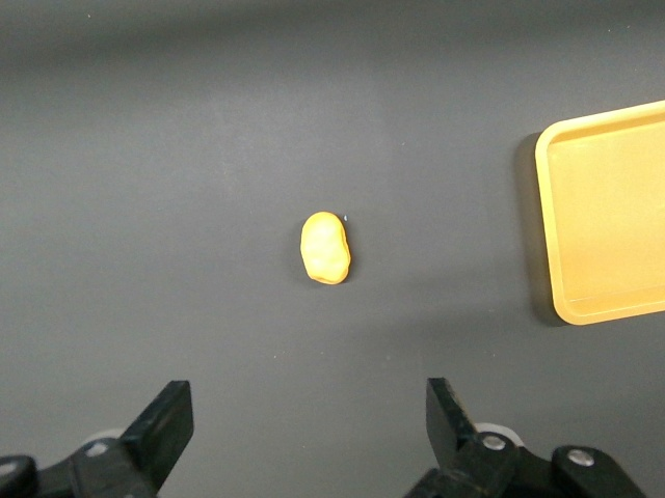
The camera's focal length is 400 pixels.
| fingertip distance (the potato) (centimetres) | 33.6 |
